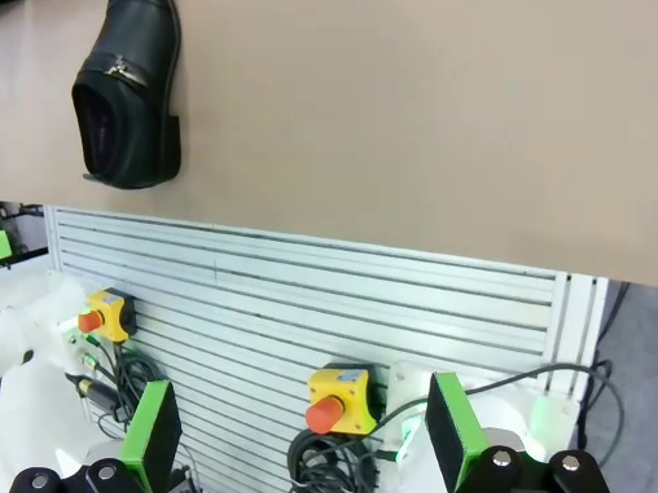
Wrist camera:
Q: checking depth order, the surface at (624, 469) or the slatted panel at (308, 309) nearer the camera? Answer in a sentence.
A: Of the surface at (624, 469) and the slatted panel at (308, 309), the camera is closer to the slatted panel at (308, 309).
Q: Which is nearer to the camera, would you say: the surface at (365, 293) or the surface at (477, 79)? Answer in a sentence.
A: Weighing the surface at (365, 293) against the surface at (477, 79) for camera distance, the nearer is the surface at (477, 79).
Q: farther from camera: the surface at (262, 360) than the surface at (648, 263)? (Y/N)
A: Y
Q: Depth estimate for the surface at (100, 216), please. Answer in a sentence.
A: The surface at (100, 216) sits 81.8 cm from the camera.
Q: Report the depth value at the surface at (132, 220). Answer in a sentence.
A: The picture puts the surface at (132, 220) at a depth of 77.0 cm.
